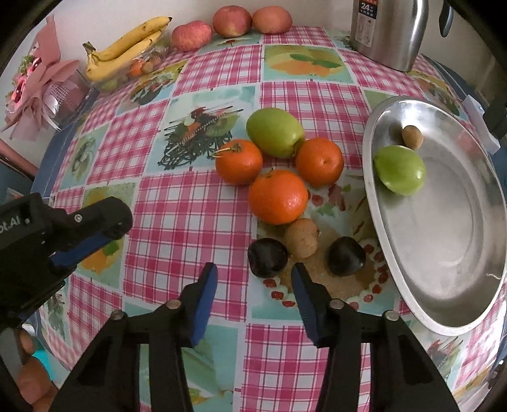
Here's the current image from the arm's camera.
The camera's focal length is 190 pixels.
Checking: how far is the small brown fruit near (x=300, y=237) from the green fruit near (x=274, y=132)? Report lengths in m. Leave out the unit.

0.078

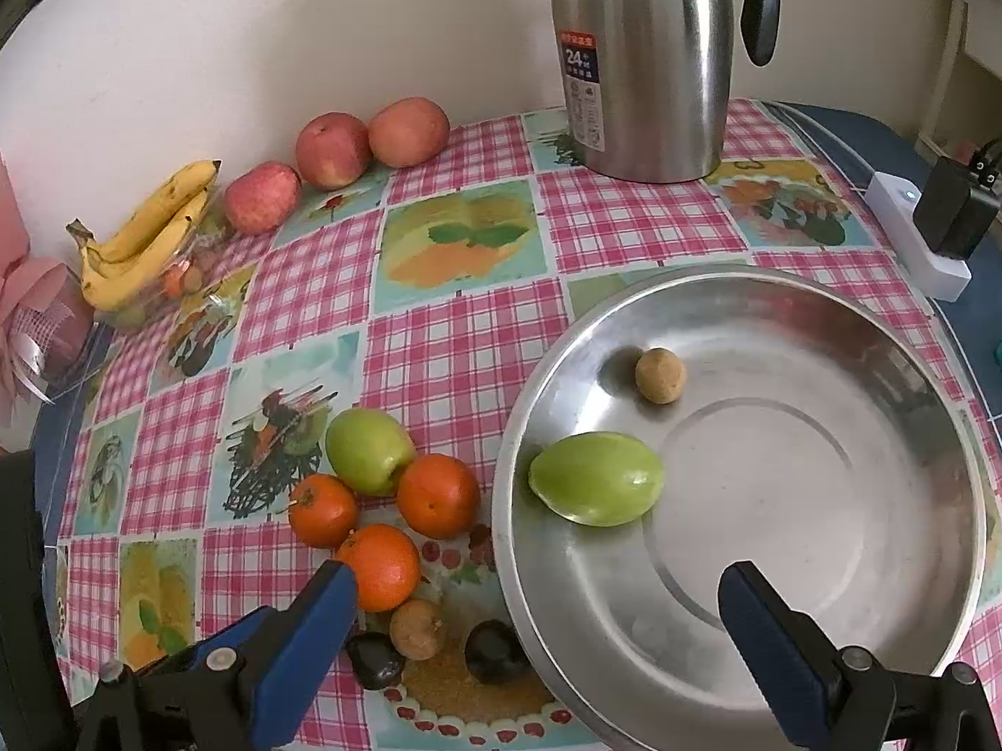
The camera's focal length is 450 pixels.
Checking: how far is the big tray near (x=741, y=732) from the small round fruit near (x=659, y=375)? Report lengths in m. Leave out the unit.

0.163

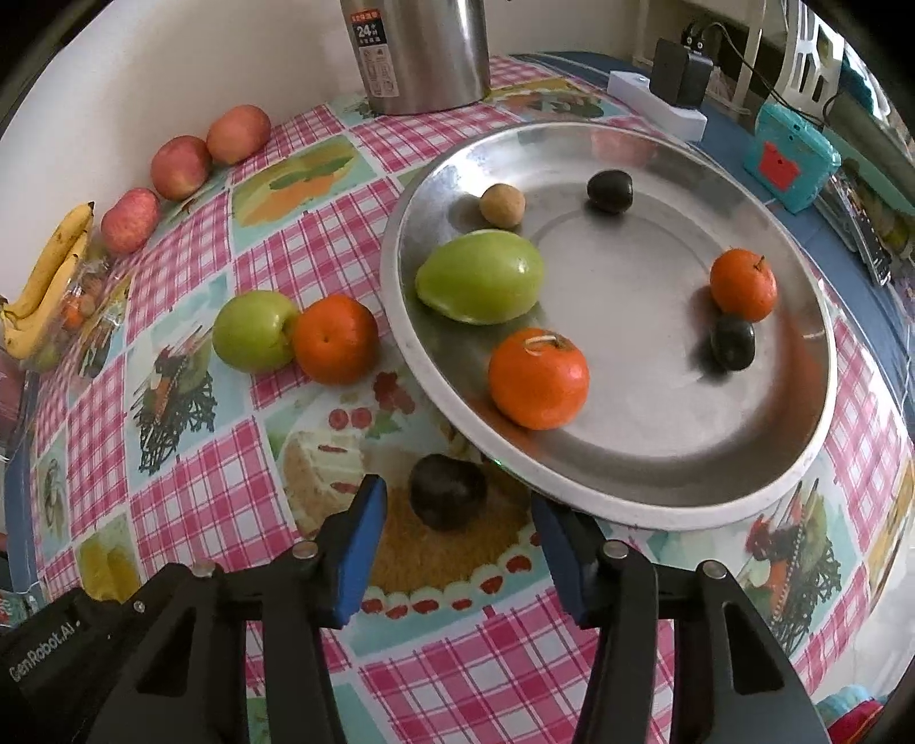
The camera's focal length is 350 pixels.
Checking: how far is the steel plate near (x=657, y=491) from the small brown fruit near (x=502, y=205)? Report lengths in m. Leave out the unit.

0.150

